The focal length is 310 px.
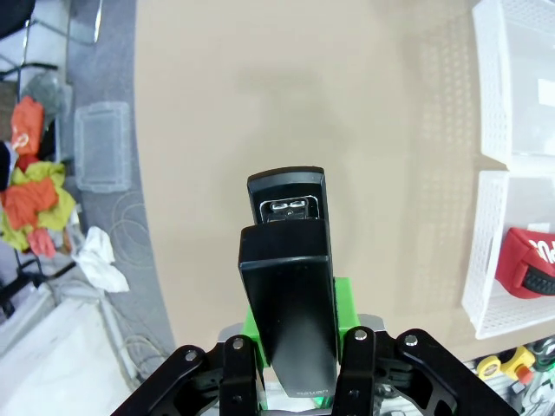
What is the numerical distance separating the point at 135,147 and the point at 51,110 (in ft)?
1.46

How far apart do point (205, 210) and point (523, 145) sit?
42.6 cm

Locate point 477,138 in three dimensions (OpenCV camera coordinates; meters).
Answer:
(0.245, -0.092, 0.327)

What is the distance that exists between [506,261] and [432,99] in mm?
229

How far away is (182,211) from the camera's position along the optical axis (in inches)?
14.74

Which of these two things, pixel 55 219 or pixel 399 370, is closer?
pixel 399 370

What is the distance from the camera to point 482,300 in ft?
1.05

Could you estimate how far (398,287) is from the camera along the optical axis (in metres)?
0.39

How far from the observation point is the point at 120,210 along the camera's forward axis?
137.6 centimetres

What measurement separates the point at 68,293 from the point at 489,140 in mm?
1950

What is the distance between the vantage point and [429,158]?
33.9 cm

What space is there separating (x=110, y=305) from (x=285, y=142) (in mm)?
1625

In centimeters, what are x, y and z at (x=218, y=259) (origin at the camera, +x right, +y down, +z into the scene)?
(-7.6, 5.9, 39.0)

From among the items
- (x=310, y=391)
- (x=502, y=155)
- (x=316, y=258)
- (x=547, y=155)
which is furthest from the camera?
(x=547, y=155)

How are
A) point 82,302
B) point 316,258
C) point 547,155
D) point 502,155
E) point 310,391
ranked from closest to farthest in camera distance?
point 316,258, point 310,391, point 502,155, point 547,155, point 82,302

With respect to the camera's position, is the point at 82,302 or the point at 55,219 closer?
the point at 55,219

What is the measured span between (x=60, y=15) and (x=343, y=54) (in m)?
1.63

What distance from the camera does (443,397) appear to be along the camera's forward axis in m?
0.07

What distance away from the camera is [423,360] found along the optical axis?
0.279 ft

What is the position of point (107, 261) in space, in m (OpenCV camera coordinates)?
(-0.864, 0.244, 1.420)

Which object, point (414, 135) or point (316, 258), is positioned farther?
point (414, 135)

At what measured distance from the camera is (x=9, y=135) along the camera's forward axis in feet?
3.51

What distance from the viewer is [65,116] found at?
1.19m
